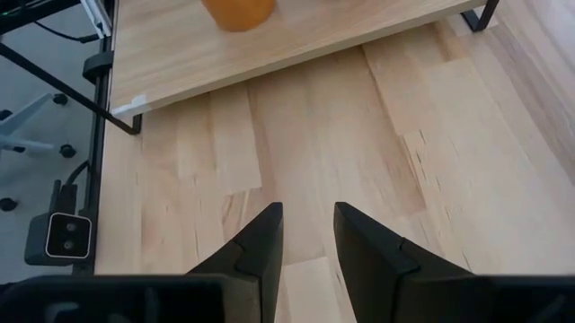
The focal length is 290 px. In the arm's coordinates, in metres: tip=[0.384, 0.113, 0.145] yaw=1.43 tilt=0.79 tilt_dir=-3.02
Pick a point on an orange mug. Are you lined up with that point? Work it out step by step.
Orange mug: at (238, 14)
Going straight down, the gripper lands at: (343, 253)
Offset right in the image ≈ -0.084 m
Offset up in the image ≈ 0.227 m
Image right, in the arm's axes = (cos(yaw), sin(yaw)) = (cos(1.43), sin(1.43)) = (0.140, 0.990)
Image up, in the arm's axes = (-sin(yaw), cos(yaw)) = (-0.990, 0.140)
Move = offset right × image right + offset up × image up = -0.084 × (0.140, 0.990) + 0.227 × (-0.990, 0.140) = (-0.236, -0.051) m
Target = tip + move = (0.384, 0.113) + (-0.236, -0.051) = (0.148, 0.062) m
Distance to move = √((-0.236)² + (-0.051)²) = 0.241 m
Lined up (within 0.02 m)? 0.241 ≥ 0.02, so no
